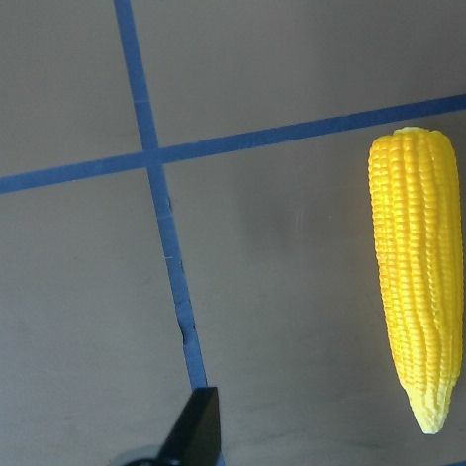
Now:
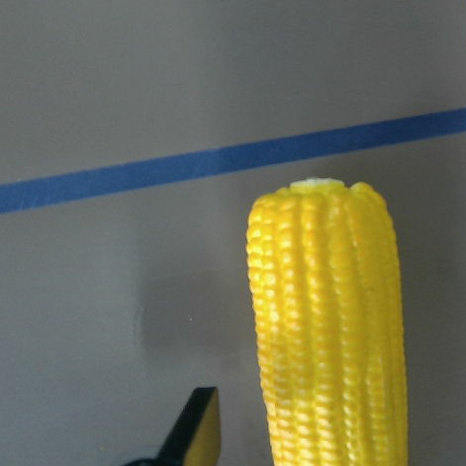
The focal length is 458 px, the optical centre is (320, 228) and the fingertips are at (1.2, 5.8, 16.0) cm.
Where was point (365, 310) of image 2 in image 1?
[438, 196]
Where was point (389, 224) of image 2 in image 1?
[452, 152]
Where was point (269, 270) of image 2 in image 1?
[384, 175]
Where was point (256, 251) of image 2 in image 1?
[376, 166]
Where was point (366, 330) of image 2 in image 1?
[439, 207]
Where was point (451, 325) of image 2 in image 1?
out of view
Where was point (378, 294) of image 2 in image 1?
[446, 188]
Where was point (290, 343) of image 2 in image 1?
[396, 215]
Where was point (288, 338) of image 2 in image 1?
[395, 212]
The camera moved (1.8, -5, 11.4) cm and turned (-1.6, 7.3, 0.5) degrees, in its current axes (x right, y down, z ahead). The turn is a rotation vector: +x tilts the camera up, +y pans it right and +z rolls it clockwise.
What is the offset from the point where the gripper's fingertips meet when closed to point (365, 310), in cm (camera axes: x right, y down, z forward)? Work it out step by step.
Match in image 1: (438, 196)
Lens distortion: small
Without the rotation = (438, 196) rotated by (1.6, -7.3, -0.5) degrees = (377, 183)
Shift in y = 183 − 310 = -127 px
Pixels from centre = 183 − 228 = -45 px
Depth = (focal length × move down − pixels from centre × move ahead) / shift = (458 × (-5) − (-45) × 11.4) / (-127) = (-2290 − (-513)) / (-127) = -1777 / (-127) = 14.0 cm
Right of the camera = (x − centre x) × depth / focal length = (365 − 320) × 14.0 / 458 = 1.4 cm
Down from the camera = (y − centre y) × depth / focal length = (310 − 228) × 14.0 / 458 = 2.5 cm
Offset = (right, down, depth) − fingertips = (1.4, 2.5, 14.0) − (1.2, 5.8, 16.0) = (0.2, -3.3, -2.0) cm
Between the fingers? no
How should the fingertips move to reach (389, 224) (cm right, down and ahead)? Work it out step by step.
Match in image 1: (452, 152)
Lens distortion: small
Without the rotation = (452, 152) rotated by (1.6, -7.3, -0.5) degrees = (391, 140)
Shift in y = 140 − 224 = -84 px
Pixels from centre = 140 − 228 = -88 px
Depth = (focal length × move down − pixels from centre × move ahead) / shift = (458 × (-5) − (-88) × 11.4) / (-84) = (-2290 − (-1003.2)) / (-84) = -1286.8 / (-84) = 15.3 cm
Right of the camera = (x − centre x) × depth / focal length = (389 − 320) × 15.3 / 458 = 2.3 cm
Down from the camera = (y − centre y) × depth / focal length = (224 − 228) × 15.3 / 458 = -0.1 cm
Offset = (right, down, depth) − fingertips = (2.3, -0.1, 15.3) − (1.2, 5.8, 16.0) = (1.1, -5.9, -0.7) cm
Between the fingers? no
